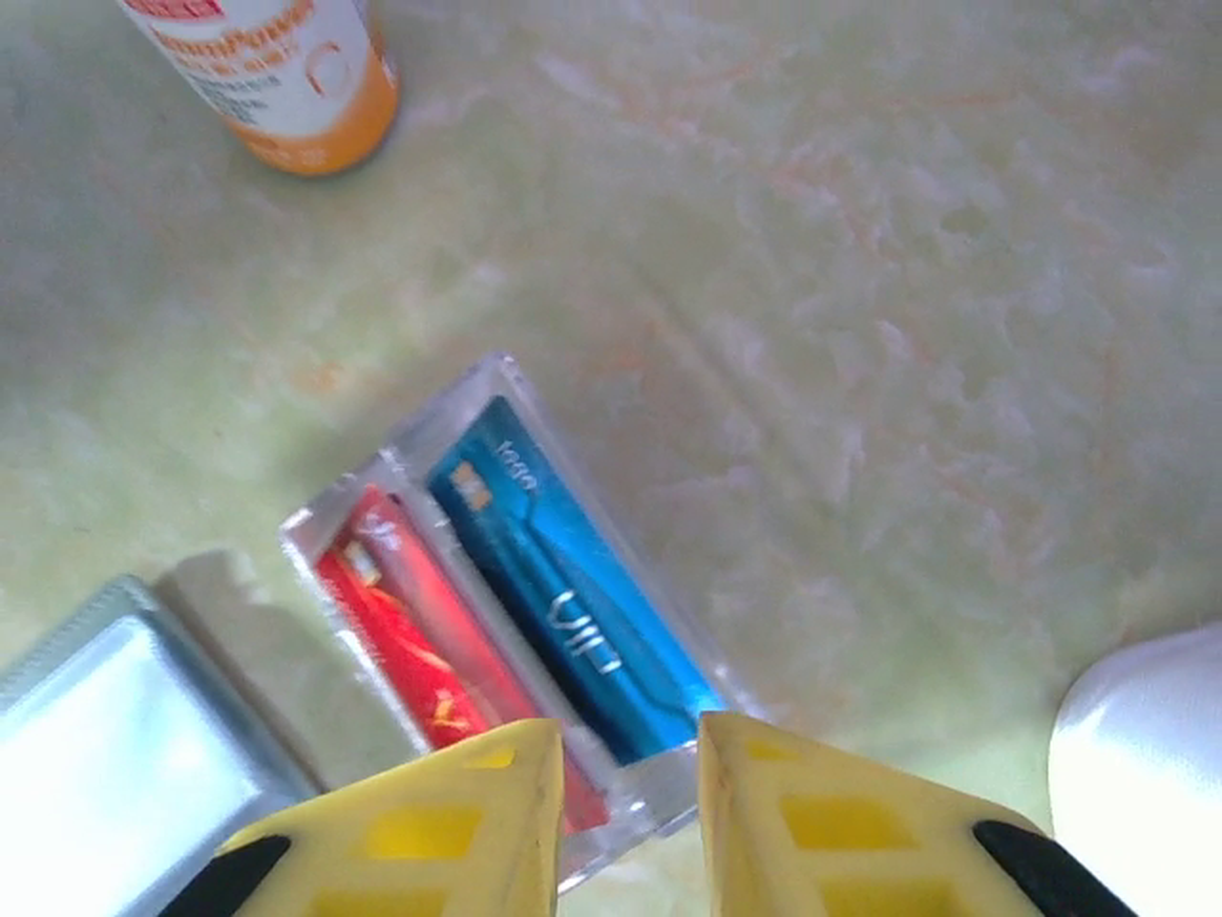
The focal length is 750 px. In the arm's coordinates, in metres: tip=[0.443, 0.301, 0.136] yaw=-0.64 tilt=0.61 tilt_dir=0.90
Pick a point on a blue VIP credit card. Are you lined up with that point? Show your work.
Blue VIP credit card: pixel (554, 572)
Going straight down, the gripper lands at: (624, 686)
Offset right in the image ≈ -0.014 m
Offset up in the image ≈ 0.024 m
Image right, in the arm's axes = (cos(yaw), sin(yaw)) = (cos(-0.64), sin(-0.64)) = (0.802, -0.597)
Image up, in the arm's axes = (-sin(yaw), cos(yaw)) = (0.597, 0.802)
Move = offset right × image right + offset up × image up = -0.014 × (0.802, -0.597) + 0.024 × (0.597, 0.802) = (0.003, 0.028) m
Target = tip + move = (0.443, 0.301) + (0.003, 0.028) = (0.446, 0.329) m
Distance to move = √(0.003² + 0.028²) = 0.028 m
Lined up (within 0.02 m)? 0.028 ≥ 0.02, so no
